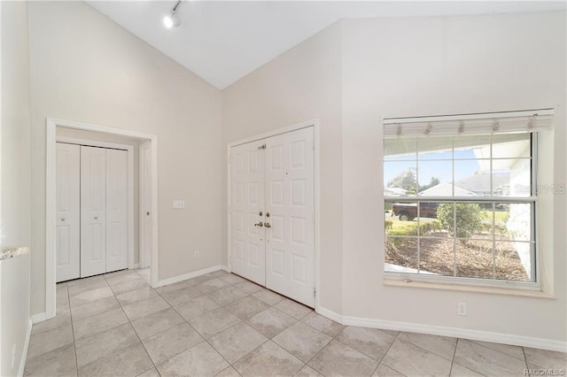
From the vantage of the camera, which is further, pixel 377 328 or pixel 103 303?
pixel 103 303

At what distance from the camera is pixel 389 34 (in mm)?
2123

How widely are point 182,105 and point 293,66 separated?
180 cm

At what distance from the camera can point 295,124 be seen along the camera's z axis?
2629mm

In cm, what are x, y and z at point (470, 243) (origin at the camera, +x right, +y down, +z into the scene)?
(177, 52, 211)

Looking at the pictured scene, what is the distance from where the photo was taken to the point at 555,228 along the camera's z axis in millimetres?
1842

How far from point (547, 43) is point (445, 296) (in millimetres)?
2305

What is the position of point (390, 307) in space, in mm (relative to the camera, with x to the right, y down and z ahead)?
(1026, 1145, 2137)

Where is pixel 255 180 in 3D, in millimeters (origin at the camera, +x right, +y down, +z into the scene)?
(-401, -108, 3193)

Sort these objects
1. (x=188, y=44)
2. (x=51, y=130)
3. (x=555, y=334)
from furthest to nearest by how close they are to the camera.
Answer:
(x=188, y=44), (x=51, y=130), (x=555, y=334)

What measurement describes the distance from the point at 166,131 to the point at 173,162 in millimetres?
448

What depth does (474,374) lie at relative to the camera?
5.24 ft

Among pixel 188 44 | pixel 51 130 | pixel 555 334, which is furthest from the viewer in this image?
pixel 188 44

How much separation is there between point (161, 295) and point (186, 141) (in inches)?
85.4

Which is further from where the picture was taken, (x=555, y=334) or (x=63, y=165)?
(x=63, y=165)

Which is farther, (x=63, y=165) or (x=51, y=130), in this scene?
(x=63, y=165)

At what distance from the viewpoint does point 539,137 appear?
6.45 feet

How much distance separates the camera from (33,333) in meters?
2.10

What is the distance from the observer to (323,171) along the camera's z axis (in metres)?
2.38

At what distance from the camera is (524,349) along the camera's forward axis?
1848mm

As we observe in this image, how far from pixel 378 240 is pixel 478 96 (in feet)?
5.04

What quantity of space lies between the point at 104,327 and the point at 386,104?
11.5 feet

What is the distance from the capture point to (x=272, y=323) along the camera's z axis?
2.24m
